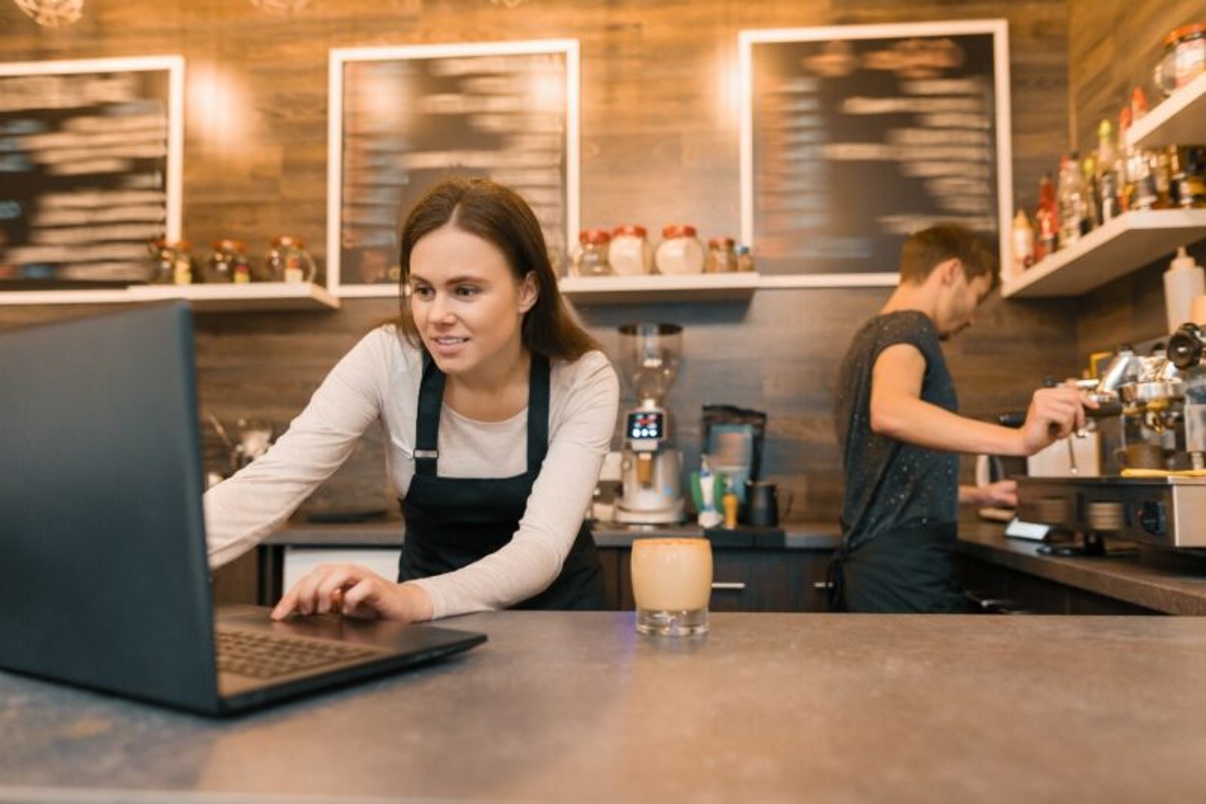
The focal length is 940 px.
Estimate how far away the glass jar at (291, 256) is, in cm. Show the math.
Edges: (266, 265), (315, 265)
True span: about 15.8 cm
Apparent span = 315 - 266 = 49 px
Distance = focal length * true span / apparent span = 940 * 15.8 / 49 = 303.1 cm
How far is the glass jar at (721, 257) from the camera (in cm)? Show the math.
Edges: (721, 236), (721, 273)
True span: about 10.8 cm
Apparent span = 273 - 236 = 37 px
Distance = focal length * true span / apparent span = 940 * 10.8 / 37 = 274.4 cm
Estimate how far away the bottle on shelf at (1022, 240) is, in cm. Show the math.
Edges: (1021, 208), (1024, 270)
True span: about 18.5 cm
Apparent span = sqrt((1024 - 1021)^2 + (270 - 208)^2) = 62 px
Distance = focal length * true span / apparent span = 940 * 18.5 / 62 = 280.5 cm
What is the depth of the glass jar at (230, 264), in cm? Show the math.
Edges: (204, 271), (251, 271)
True span: about 15.1 cm
Apparent span = 251 - 204 = 47 px
Distance = focal length * true span / apparent span = 940 * 15.1 / 47 = 302.0 cm
